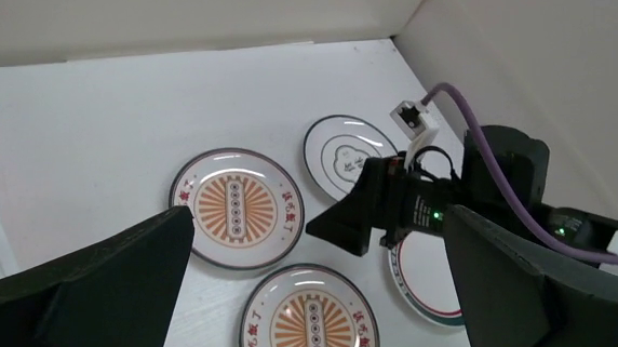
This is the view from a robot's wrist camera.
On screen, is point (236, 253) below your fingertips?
Yes.

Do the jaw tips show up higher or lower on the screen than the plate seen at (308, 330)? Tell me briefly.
The jaw tips are higher in the image.

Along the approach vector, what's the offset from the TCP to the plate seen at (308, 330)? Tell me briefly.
Close to 9.0 centimetres.

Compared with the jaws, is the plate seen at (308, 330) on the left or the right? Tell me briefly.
Left, judging by the image.

